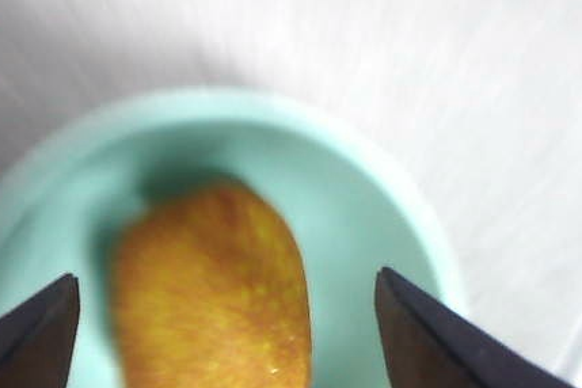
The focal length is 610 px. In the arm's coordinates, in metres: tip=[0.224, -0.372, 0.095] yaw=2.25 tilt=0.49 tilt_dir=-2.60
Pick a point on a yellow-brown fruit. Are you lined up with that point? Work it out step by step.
Yellow-brown fruit: pixel (212, 318)
Spot straight below the gripper: (225, 274)
Error right in the image: about -0.003 m
Error up in the image: about -0.010 m
Image right, in the arm's axes = (cos(yaw), sin(yaw)) = (cos(2.25), sin(2.25)) = (-0.628, 0.778)
Image up, in the arm's axes = (-sin(yaw), cos(yaw)) = (-0.778, -0.628)
Move = error right * image right + error up * image up = -0.003 * (-0.628, 0.778) + (-0.010) * (-0.778, -0.628) = (0.010, 0.004) m
New position = tip + move = (0.224, -0.372) + (0.010, 0.004) = (0.234, -0.368) m
Length of the move = sqrt(0.010^2 + 0.004^2) = 0.011 m
Lined up (within 0.02 m)? 0.011 < 0.02, so yes
